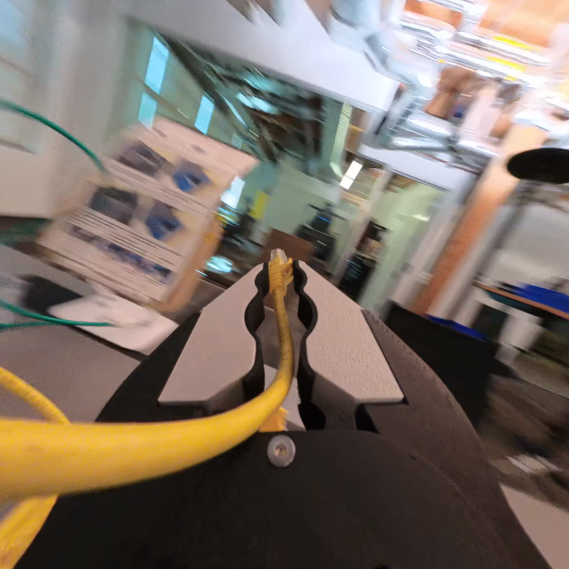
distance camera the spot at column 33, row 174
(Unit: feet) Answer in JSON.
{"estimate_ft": 8.6}
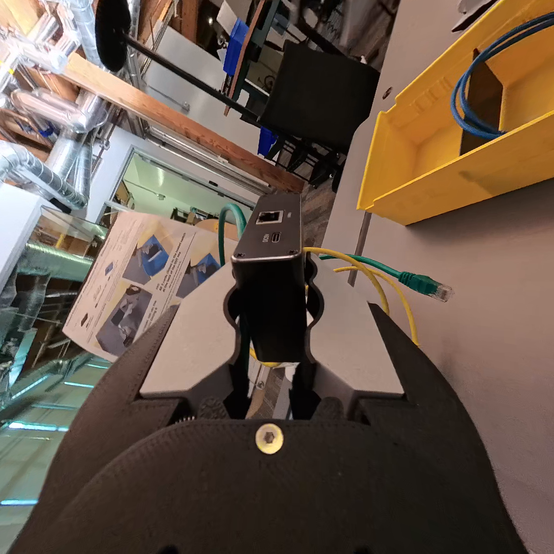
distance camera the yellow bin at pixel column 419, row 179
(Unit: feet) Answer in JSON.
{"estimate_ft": 1.0}
